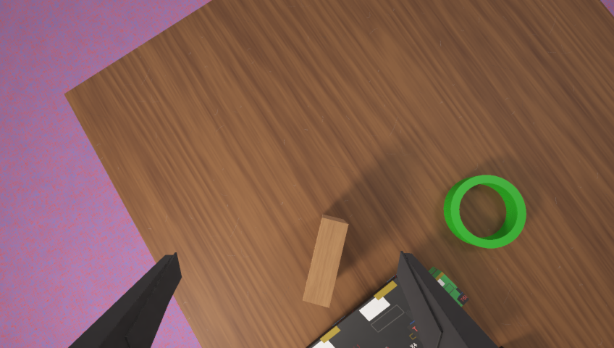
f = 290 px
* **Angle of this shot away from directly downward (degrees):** 6 degrees
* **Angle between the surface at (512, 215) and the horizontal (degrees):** 90 degrees
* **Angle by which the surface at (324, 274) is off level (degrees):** 0 degrees
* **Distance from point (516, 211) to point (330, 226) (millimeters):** 260 millimetres
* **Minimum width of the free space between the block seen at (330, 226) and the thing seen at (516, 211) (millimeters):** 144 millimetres
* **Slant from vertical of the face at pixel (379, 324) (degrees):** 73 degrees
